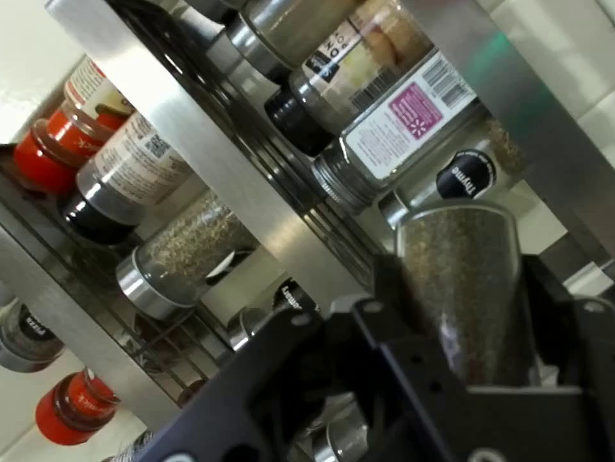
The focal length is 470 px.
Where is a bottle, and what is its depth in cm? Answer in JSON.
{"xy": [377, 45], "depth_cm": 24.5}
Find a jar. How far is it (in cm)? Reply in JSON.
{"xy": [191, 254], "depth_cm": 24.2}
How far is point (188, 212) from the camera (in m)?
0.244
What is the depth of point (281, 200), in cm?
23.1
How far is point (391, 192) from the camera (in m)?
0.266
